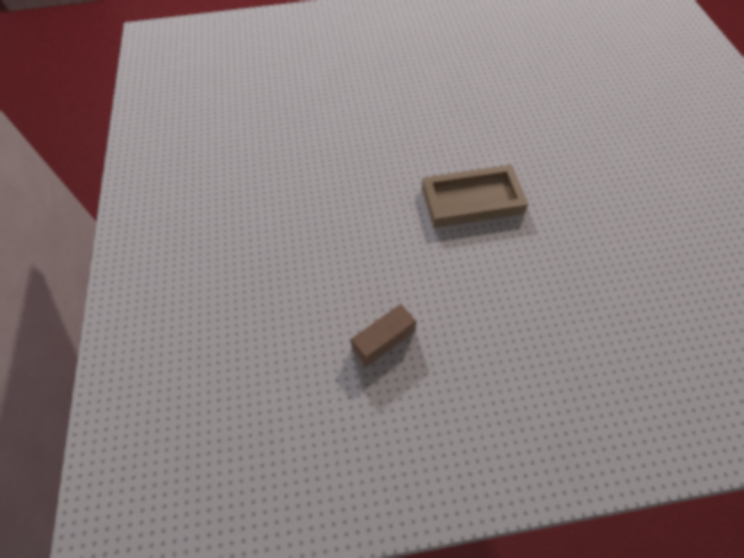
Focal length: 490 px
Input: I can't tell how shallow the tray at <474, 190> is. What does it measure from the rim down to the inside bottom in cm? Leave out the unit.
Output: 0.8
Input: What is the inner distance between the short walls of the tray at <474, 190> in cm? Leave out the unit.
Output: 7.9
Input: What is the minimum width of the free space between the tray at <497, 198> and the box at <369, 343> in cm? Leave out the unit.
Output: 10.1
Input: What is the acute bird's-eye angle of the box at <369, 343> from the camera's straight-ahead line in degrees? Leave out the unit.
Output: 55
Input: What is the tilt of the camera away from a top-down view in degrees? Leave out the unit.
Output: 30
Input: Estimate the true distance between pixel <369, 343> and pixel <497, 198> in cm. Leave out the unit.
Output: 20.7
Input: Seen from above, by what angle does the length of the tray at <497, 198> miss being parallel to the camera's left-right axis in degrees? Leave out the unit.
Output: 10
